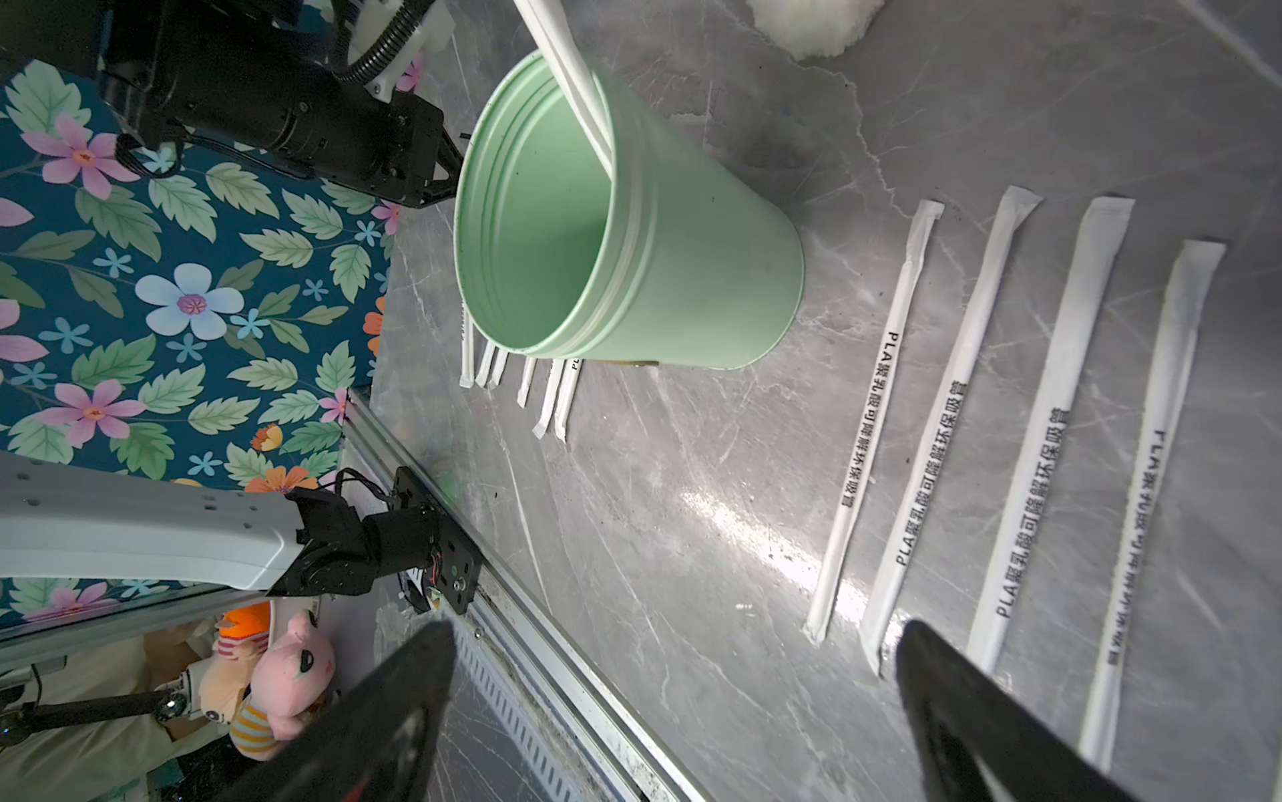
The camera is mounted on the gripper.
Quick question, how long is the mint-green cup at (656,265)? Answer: 18.1cm.
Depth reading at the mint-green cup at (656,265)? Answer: 16.4cm.
